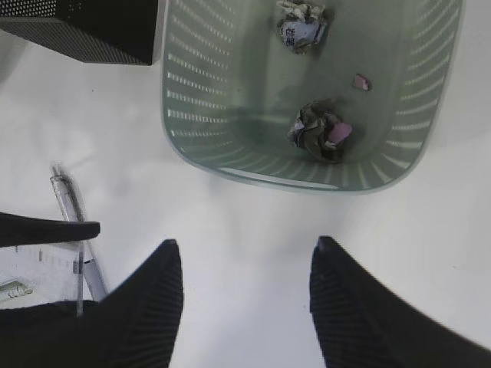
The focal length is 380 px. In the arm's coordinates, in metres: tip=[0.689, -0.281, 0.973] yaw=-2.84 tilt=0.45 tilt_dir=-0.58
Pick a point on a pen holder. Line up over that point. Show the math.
Pen holder: pixel (90, 31)
Going straight down, the gripper lands at: (306, 184)
Error right in the image: about -0.136 m
Error up in the image: about 0.106 m
Image right, in the arm's axes = (cos(yaw), sin(yaw)) = (cos(-2.84), sin(-2.84)) = (-0.955, -0.297)
Image up, in the arm's axes = (-sin(yaw), cos(yaw)) = (0.297, -0.955)
Move = error right * image right + error up * image up = -0.136 * (-0.955, -0.297) + 0.106 * (0.297, -0.955) = (0.161, -0.061) m
Goal = tip + move = (0.689, -0.281) + (0.161, -0.061) = (0.850, -0.342) m
Distance to move = sqrt(0.161^2 + (-0.061)^2) = 0.172 m
Lined up before the move (within 0.02 m)? 0.172 >= 0.02, so no
